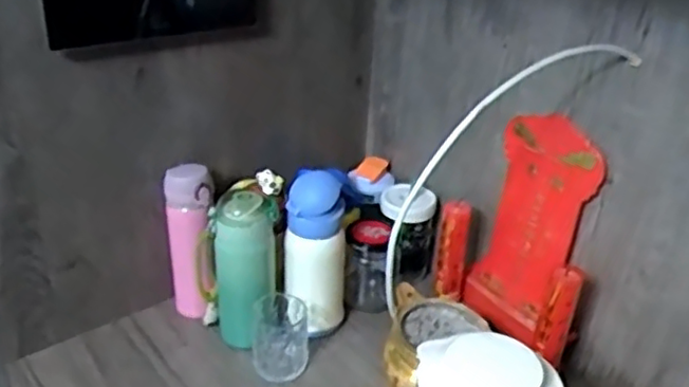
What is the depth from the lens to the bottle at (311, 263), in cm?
87.9
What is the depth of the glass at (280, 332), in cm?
86.9
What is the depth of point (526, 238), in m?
0.802
